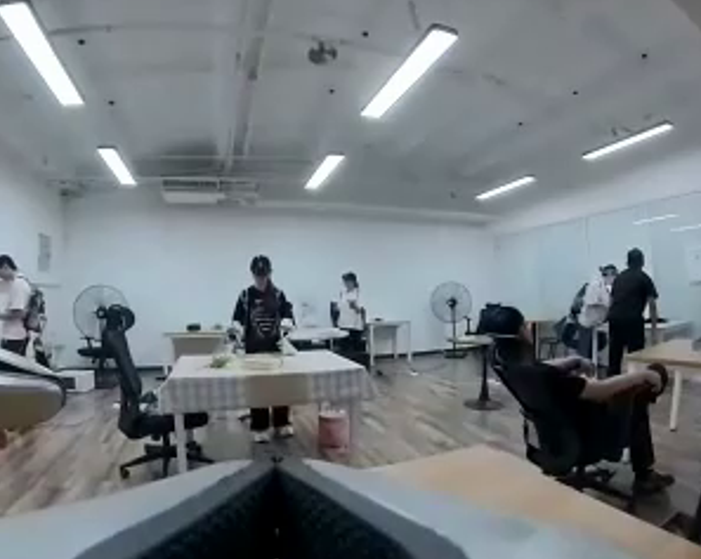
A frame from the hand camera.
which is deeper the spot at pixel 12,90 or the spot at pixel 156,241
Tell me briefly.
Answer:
Probably the spot at pixel 156,241.
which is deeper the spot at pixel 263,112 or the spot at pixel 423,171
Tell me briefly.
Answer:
Probably the spot at pixel 423,171.
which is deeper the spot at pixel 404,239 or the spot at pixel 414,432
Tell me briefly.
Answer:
Probably the spot at pixel 404,239.
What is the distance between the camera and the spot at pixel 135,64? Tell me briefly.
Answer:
Close to 284 centimeters.
